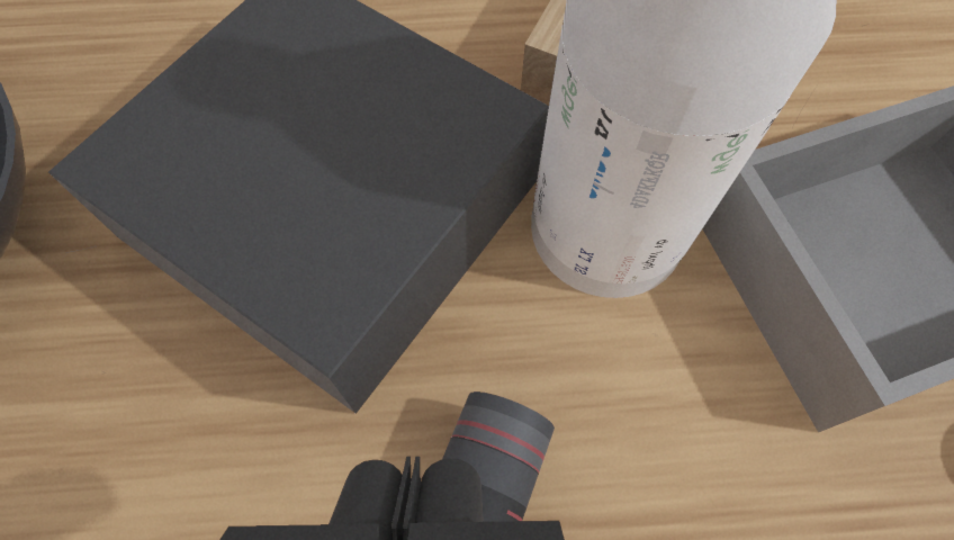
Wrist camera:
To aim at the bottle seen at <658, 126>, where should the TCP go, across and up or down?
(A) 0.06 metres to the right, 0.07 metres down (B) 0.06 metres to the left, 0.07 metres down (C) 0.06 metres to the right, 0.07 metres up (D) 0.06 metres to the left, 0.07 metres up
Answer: (C) 0.06 metres to the right, 0.07 metres up
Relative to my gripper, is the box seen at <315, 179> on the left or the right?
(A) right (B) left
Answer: (B) left
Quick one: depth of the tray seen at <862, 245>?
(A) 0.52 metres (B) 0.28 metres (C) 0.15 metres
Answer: (B) 0.28 metres
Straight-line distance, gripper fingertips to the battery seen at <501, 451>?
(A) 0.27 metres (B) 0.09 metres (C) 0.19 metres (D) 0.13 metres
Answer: (B) 0.09 metres
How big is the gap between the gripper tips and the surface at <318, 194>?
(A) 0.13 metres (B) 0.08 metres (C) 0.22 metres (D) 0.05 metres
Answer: (A) 0.13 metres
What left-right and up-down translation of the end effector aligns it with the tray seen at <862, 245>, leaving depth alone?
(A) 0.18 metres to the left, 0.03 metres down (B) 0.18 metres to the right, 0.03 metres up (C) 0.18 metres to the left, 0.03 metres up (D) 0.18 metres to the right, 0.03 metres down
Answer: (B) 0.18 metres to the right, 0.03 metres up
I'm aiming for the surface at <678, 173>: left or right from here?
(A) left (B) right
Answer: (B) right
